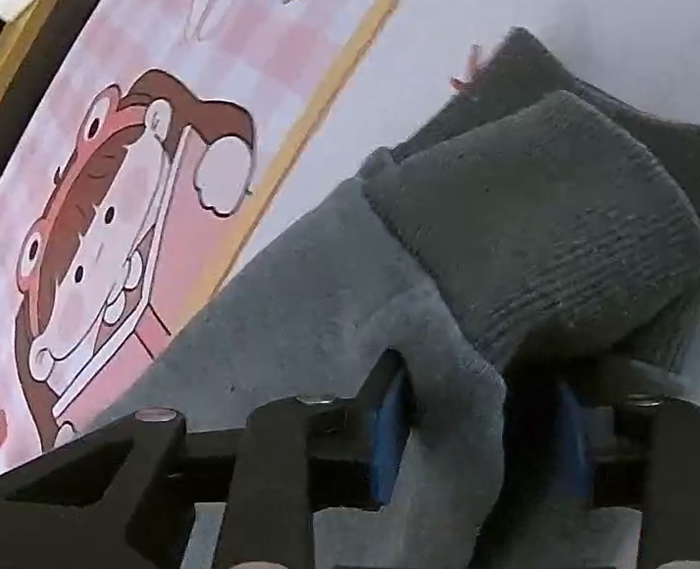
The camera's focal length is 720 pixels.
Query: the camera and pixel (10, 258) more than 30 cm apart?
[a] Yes
[b] No
Result: [a]
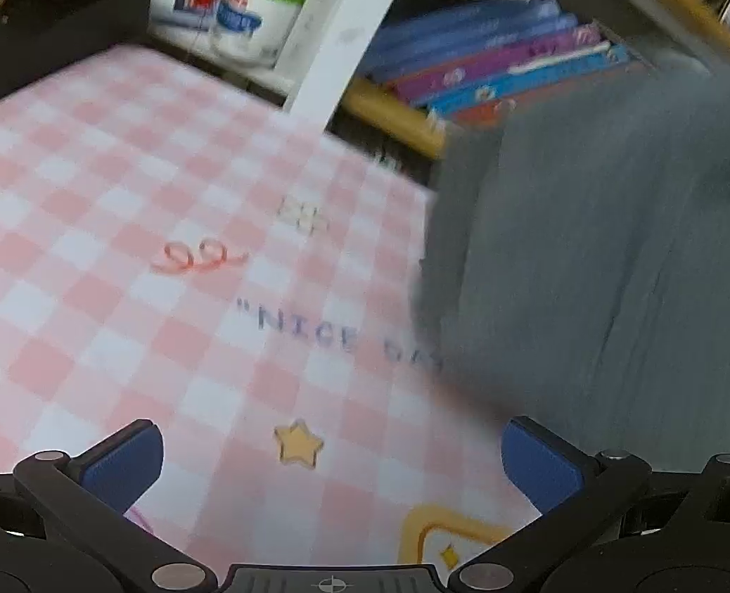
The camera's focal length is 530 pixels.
Query: the camera and pixel (113, 127) more than 85 cm apart?
[a] No
[b] Yes
Result: [a]
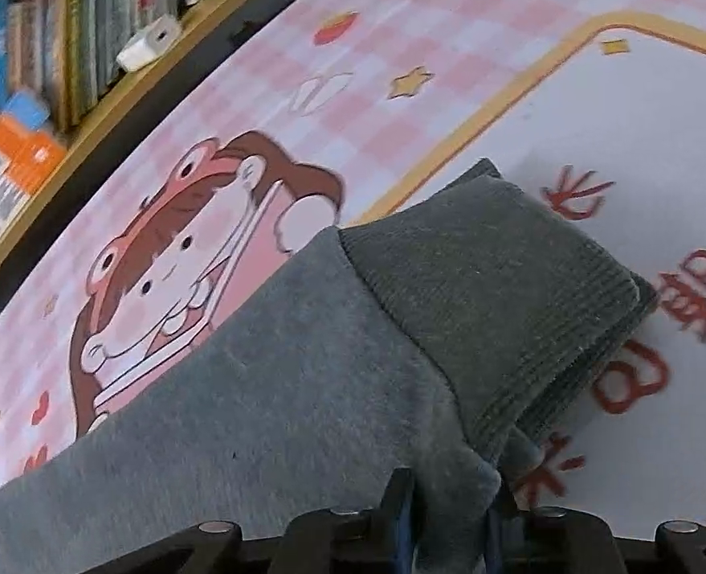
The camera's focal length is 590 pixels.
Query: the camera and pixel (599, 2) more than 19 cm apart?
[a] No
[b] Yes
Result: [b]
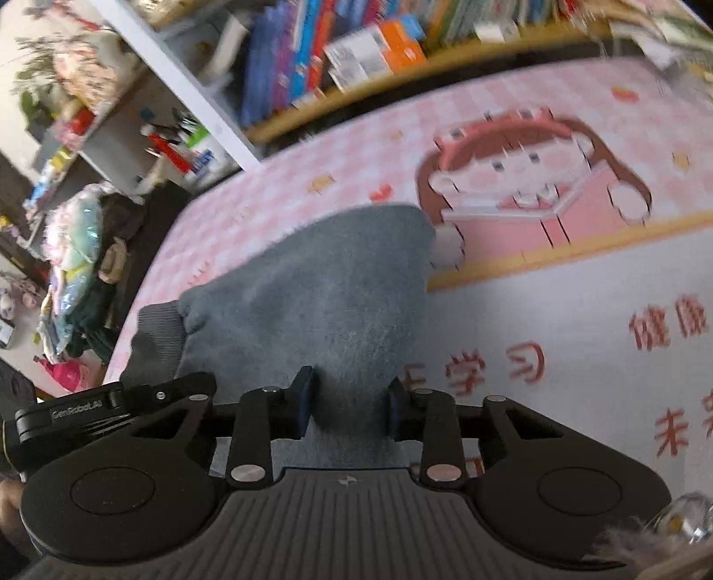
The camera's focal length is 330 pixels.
Query: the camera and pixel (294, 358) more than 9 cm apart?
[a] No
[b] Yes
Result: [b]
